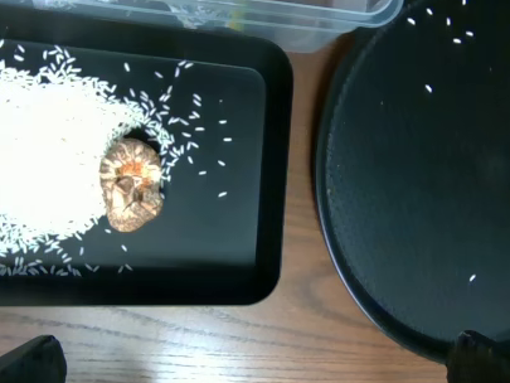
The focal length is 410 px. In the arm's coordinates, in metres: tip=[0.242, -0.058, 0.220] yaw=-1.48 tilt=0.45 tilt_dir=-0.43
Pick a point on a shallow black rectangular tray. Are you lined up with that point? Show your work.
Shallow black rectangular tray: pixel (205, 252)
Going straight down, the gripper lands at: (188, 233)
Gap right in the picture ≈ 0.014 m
Gap up in the picture ≈ -0.015 m
Picture right, in the arm's axes = (cos(yaw), sin(yaw)) = (cos(-1.48), sin(-1.48)) = (0.091, -0.996)
Picture up, in the arm's axes = (-sin(yaw), cos(yaw)) = (0.996, 0.091)
Move = gap right * picture right + gap up * picture up = 0.014 * (0.091, -0.996) + (-0.015) * (0.996, 0.091) = (-0.014, -0.015) m
Goal = tip + move = (0.242, -0.058) + (-0.014, -0.015) = (0.228, -0.073) m
Distance to move = sqrt((-0.014)^2 + (-0.015)^2) = 0.021 m
Lined up (within 0.02 m)? 0.021 >= 0.02, so no
